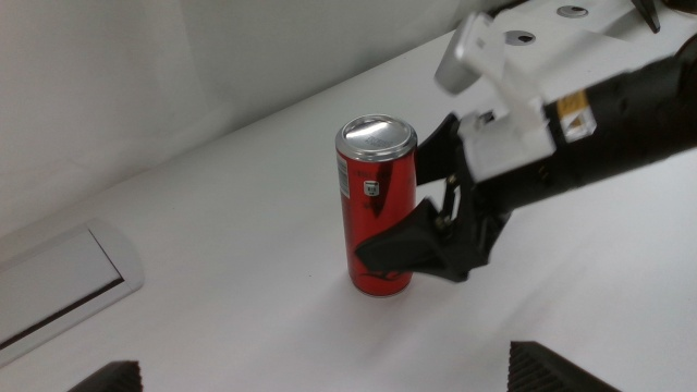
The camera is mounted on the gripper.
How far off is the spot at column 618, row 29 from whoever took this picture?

0.740 meters

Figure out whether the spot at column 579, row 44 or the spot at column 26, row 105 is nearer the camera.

The spot at column 26, row 105

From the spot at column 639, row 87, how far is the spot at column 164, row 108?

0.455 meters

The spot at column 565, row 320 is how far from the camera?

0.363 meters

